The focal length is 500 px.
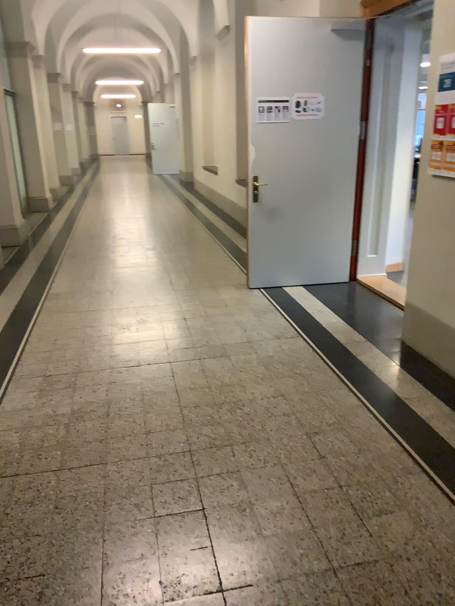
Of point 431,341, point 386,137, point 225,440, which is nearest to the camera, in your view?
point 225,440

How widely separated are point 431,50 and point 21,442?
10.7ft

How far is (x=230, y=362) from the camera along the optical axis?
11.1 feet

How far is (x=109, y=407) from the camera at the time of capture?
9.30 feet

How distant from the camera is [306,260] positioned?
488cm

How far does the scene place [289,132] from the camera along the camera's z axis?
4.48 m

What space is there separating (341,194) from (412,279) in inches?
59.8

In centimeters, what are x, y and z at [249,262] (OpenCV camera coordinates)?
(21, -32, 481)

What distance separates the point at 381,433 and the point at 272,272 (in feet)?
8.30

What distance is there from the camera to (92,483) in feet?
7.29

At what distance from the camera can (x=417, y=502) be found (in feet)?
6.83

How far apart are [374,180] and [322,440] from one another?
10.2ft

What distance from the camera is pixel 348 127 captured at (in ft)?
14.9

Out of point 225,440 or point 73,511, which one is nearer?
point 73,511

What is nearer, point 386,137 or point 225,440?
point 225,440

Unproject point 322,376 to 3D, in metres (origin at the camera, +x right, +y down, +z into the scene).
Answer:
(0.60, 0.50, 3.16)

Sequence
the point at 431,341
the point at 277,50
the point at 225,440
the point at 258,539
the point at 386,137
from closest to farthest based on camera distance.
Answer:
the point at 258,539, the point at 225,440, the point at 431,341, the point at 277,50, the point at 386,137

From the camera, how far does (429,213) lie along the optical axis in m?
3.23

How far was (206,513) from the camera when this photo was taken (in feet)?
6.67

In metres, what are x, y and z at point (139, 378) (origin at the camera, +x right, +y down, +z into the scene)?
(-0.55, 0.52, 3.16)

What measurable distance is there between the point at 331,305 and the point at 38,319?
250 cm

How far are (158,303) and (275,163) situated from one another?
1639mm

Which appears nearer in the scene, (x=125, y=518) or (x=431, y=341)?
(x=125, y=518)
